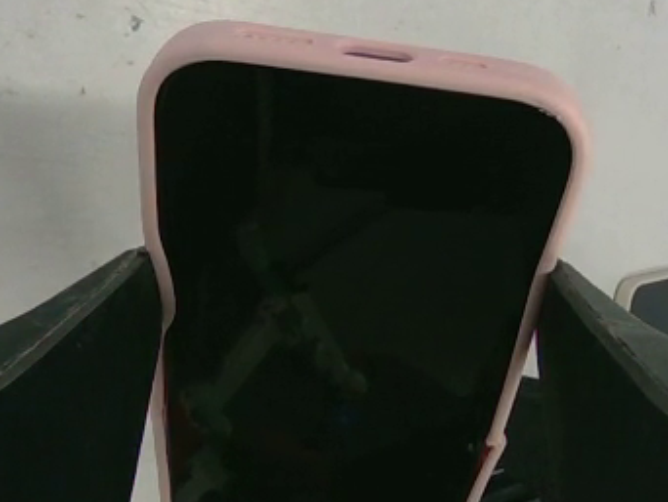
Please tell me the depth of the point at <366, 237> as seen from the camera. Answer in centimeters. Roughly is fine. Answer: 14 centimeters
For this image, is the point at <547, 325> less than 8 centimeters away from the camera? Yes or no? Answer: no
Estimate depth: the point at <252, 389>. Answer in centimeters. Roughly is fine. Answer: 17 centimeters
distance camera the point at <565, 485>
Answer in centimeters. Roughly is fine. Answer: 12 centimeters
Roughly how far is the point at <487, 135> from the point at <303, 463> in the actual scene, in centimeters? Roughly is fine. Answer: 9 centimeters
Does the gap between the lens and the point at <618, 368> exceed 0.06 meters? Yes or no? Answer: yes
